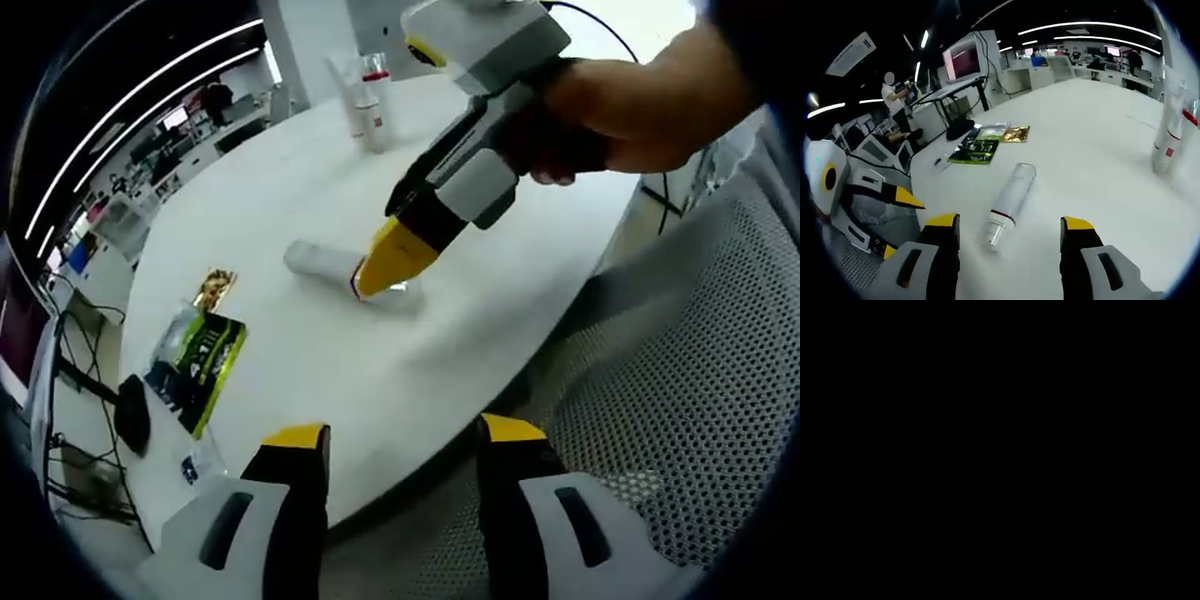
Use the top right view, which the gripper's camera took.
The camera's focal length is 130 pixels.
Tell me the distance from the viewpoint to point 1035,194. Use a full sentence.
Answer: From the viewpoint of this photo, point 1035,194 is 0.17 meters away.
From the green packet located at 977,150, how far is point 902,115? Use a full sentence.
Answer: The vector from the green packet located at 977,150 to point 902,115 has a length of 2.04 meters.
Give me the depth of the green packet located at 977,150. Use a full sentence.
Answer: The z-distance from the camera to the green packet located at 977,150 is 0.28 meters.
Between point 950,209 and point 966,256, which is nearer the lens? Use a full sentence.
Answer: The nearer to the camera, of point 966,256 and point 950,209, is point 966,256.
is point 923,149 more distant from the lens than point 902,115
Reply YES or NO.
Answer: NO
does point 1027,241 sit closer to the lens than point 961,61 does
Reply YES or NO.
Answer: YES
